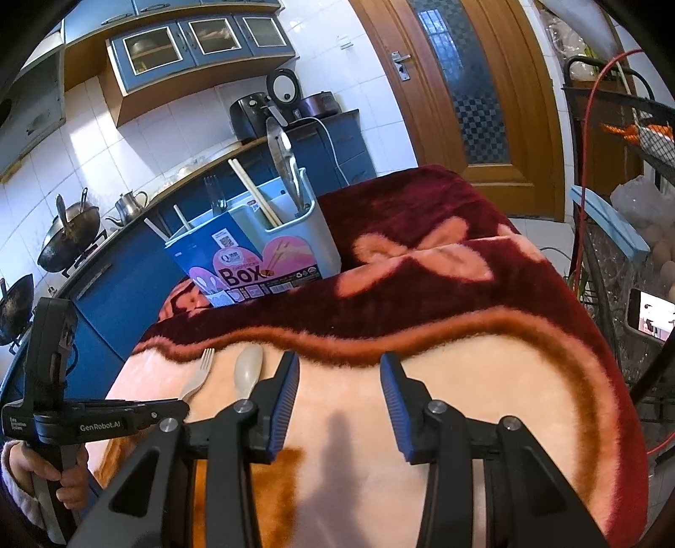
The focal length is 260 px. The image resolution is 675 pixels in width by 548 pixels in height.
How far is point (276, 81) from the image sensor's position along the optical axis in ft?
3.703

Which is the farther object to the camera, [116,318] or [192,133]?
[192,133]

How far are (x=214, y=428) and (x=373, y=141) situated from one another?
164.3cm

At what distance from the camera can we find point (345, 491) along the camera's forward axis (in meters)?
0.105

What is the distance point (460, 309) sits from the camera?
171 millimetres

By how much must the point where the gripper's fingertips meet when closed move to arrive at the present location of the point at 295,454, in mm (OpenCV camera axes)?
(-27, 61, 3)

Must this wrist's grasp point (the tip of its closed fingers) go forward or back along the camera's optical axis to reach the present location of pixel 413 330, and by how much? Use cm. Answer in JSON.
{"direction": "forward", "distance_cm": 4.5}

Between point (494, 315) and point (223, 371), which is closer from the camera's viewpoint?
point (494, 315)

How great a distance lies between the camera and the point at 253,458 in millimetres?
61

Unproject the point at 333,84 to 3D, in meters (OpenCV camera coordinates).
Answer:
(-0.031, -1.261, 1.192)

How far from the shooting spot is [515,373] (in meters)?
0.117

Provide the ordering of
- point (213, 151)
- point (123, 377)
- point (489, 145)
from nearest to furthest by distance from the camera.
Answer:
point (123, 377) → point (489, 145) → point (213, 151)

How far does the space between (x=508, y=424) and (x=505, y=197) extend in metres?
1.490

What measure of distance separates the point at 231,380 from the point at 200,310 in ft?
0.559

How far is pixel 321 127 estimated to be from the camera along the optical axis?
1094mm

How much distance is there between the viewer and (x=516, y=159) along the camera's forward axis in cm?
97.6

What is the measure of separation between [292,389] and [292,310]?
15.2 cm

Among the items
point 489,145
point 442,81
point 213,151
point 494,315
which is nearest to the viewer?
point 494,315

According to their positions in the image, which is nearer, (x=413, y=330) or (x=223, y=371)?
(x=413, y=330)

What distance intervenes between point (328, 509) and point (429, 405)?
0.086 metres

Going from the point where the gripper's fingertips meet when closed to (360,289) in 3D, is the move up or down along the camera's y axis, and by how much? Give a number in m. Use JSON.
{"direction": "up", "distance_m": 0.039}

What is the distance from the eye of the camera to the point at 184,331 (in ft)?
0.999

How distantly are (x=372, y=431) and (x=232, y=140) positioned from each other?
159.7cm

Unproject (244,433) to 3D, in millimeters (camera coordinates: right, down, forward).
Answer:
(-28, 41, 64)

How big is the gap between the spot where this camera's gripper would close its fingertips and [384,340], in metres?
0.058

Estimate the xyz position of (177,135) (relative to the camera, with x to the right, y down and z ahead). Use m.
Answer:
(-0.839, -0.821, 0.969)

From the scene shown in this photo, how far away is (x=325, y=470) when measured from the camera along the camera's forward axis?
119mm
